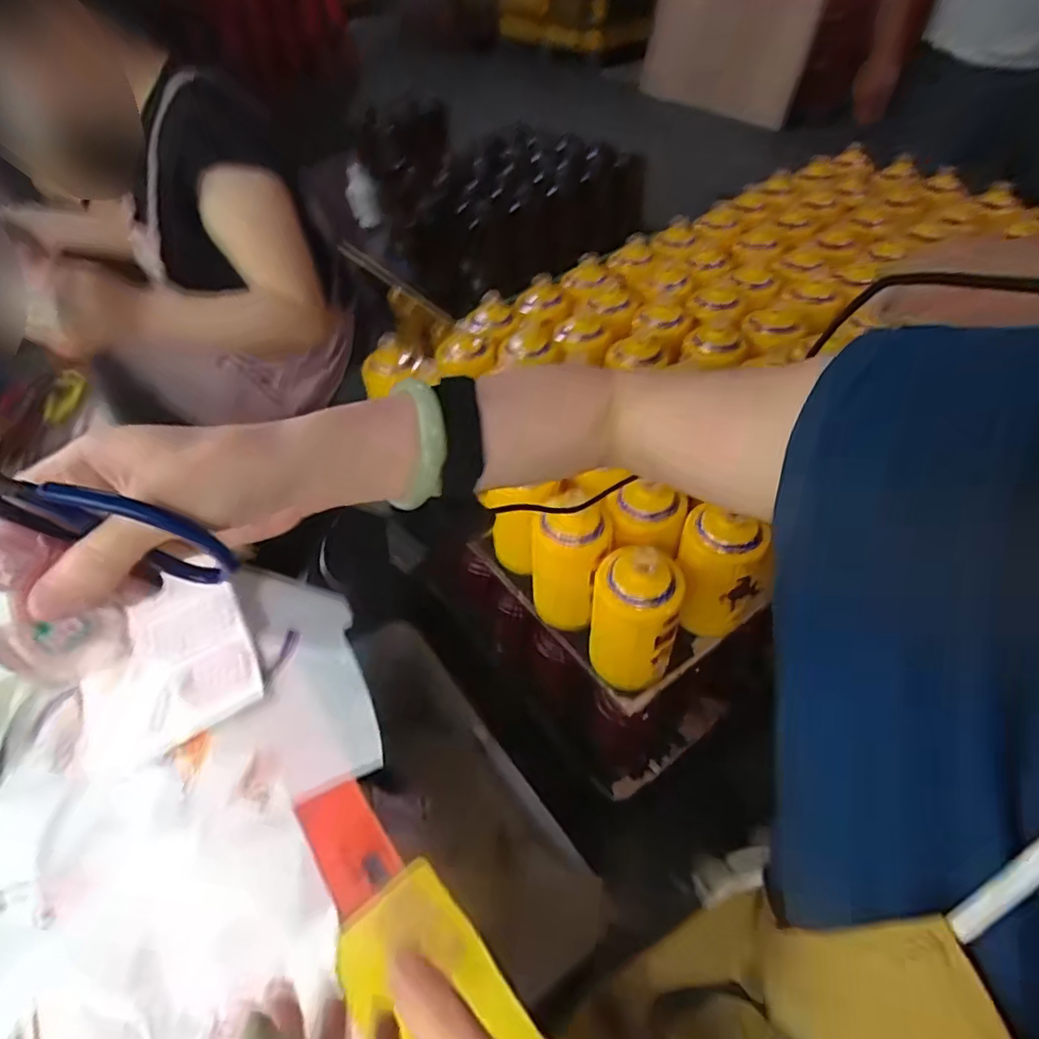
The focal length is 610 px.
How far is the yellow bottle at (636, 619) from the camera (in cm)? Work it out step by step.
Edges: (646, 546), (622, 692)
Physical size: about 15.7 cm
Size in the image = sqrt((646 - 622)^2 + (692 - 546)^2) = 148 px
Depth = focal length * physical size / size in the image = 610 * 15.7 / 148 = 64.7 cm
